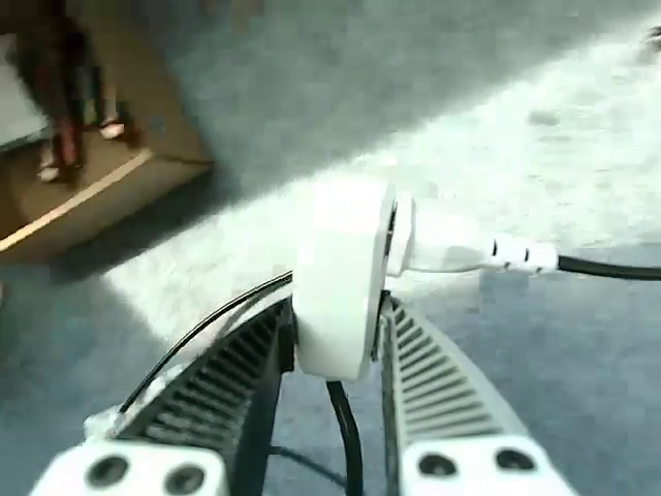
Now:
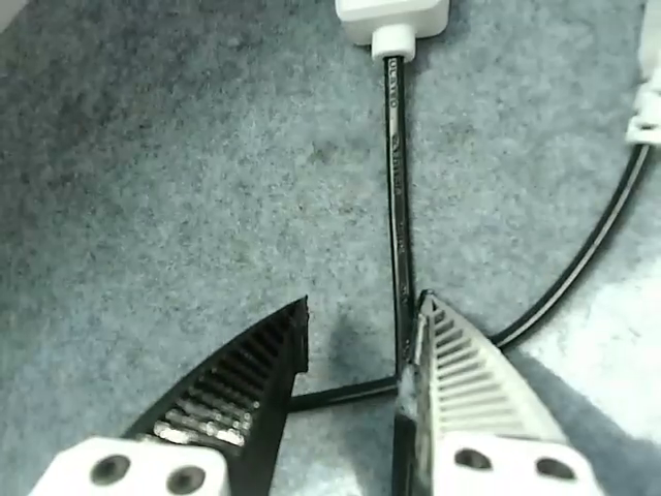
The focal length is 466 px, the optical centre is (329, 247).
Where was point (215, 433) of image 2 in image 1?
moved
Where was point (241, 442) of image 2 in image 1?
on the gripper
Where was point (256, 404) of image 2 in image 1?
on the gripper
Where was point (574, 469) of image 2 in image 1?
on the gripper
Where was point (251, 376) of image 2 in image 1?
on the gripper
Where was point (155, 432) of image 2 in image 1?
on the gripper
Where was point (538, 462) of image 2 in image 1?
on the gripper
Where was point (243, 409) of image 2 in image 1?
on the gripper
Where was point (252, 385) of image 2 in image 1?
on the gripper
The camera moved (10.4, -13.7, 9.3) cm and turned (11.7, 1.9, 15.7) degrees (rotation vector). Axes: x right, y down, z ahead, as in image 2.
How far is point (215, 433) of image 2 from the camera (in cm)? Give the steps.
Same point in image 1: it moved, so can't triangulate
Depth by eye ≈ 8.5 cm
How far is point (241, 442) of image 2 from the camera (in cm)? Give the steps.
Same point in image 1: it moves with the camera, so can't triangulate
Depth by eye ≈ 8.4 cm
